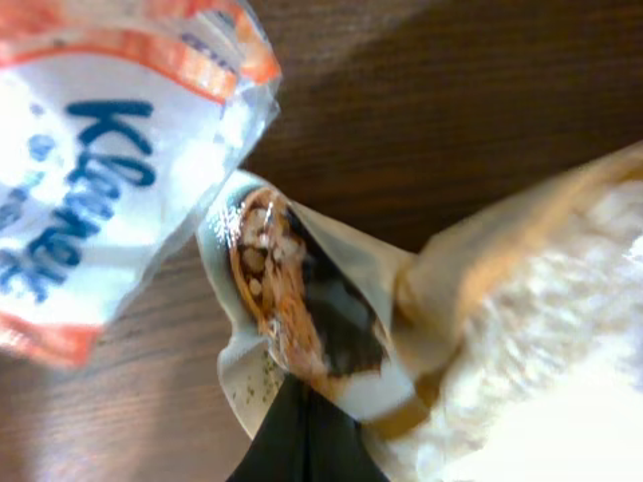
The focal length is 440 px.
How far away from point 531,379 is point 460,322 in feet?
0.086

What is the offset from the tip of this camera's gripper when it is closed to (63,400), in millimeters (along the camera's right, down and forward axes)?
(-55, 2, 1)

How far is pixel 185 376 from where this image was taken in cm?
10.0

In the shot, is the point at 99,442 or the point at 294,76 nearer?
the point at 294,76

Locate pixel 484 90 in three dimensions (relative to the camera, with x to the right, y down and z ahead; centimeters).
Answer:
(2.9, -2.7, 7.9)

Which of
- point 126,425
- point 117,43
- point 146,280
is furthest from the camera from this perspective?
point 126,425

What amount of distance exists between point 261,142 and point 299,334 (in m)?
0.038

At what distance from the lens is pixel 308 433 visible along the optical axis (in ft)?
0.230

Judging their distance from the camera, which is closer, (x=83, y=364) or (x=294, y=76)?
(x=294, y=76)

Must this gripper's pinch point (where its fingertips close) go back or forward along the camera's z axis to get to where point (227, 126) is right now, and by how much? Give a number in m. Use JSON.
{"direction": "back", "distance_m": 0.029}

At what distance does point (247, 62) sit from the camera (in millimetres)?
64

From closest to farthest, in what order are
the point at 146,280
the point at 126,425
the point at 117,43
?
1. the point at 117,43
2. the point at 146,280
3. the point at 126,425

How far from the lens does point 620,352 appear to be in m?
0.104

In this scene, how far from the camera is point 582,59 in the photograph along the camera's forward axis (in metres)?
0.080

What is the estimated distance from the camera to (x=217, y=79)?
62 mm

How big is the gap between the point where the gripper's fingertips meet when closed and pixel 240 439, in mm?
34

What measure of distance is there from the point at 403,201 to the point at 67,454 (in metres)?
0.101

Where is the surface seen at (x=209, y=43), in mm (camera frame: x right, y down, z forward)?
(-16, -27, 60)

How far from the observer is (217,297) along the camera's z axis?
0.088 m

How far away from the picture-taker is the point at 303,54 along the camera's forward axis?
0.227 feet

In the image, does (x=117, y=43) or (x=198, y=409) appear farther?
(x=198, y=409)

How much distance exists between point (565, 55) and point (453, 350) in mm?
62

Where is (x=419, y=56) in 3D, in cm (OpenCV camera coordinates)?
(1.7, -3.1, 7.3)

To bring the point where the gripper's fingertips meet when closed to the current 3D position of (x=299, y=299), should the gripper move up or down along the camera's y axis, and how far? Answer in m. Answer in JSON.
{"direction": "up", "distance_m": 0.023}

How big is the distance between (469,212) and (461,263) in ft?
0.036

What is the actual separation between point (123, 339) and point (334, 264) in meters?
0.047

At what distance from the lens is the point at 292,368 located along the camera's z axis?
0.088 m
